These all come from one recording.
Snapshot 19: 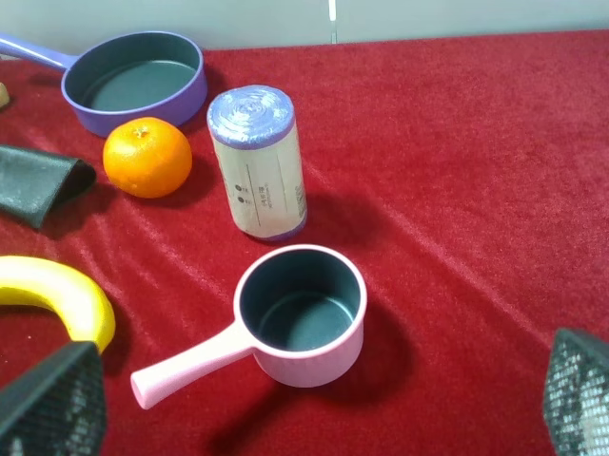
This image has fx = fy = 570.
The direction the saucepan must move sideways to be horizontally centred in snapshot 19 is right.
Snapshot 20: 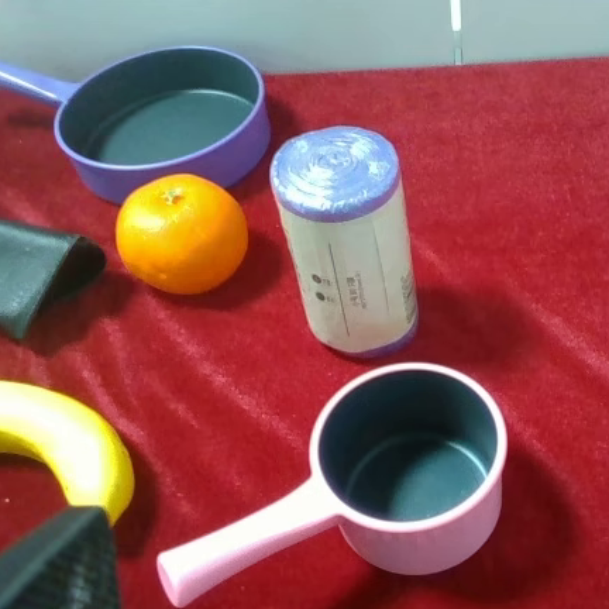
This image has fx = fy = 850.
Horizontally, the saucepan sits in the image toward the right.
